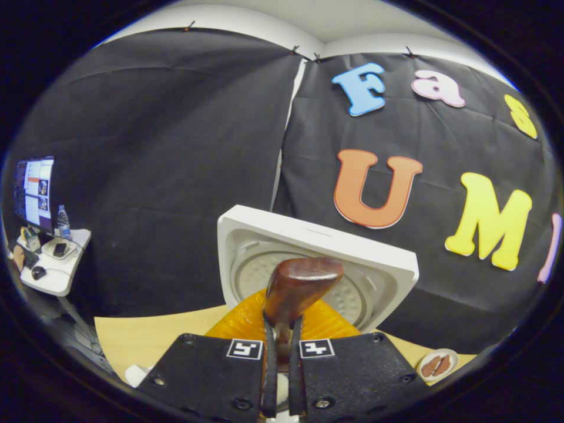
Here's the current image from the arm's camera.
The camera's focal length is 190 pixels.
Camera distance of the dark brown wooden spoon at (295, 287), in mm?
77 mm.

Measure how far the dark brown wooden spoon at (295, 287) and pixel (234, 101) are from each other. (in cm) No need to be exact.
Just about 97 cm.

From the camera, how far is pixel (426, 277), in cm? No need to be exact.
Estimated at 44 cm.

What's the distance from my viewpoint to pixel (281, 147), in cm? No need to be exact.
Close to 93 cm.

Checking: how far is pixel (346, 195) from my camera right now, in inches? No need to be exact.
Roughly 27 in from the viewpoint.

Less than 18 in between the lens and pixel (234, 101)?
No.

